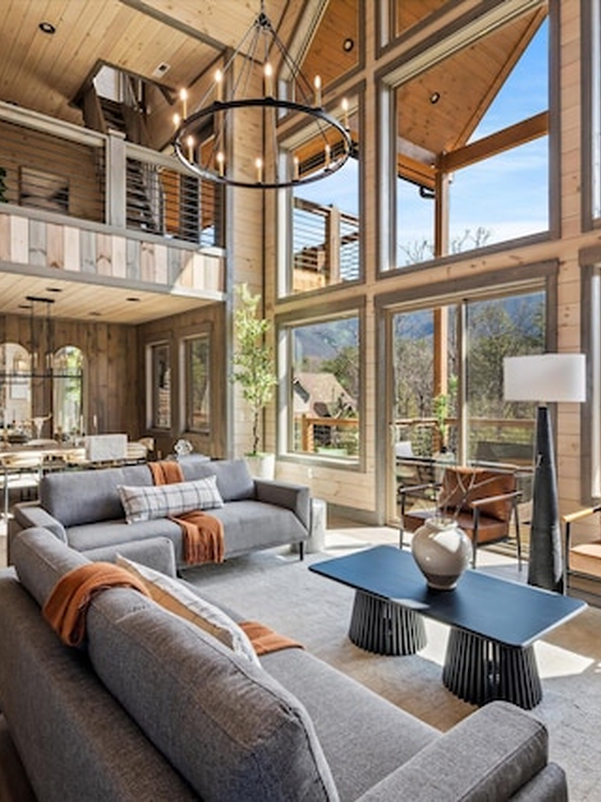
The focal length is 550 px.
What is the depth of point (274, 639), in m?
1.902
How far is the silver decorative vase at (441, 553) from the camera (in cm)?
257.0
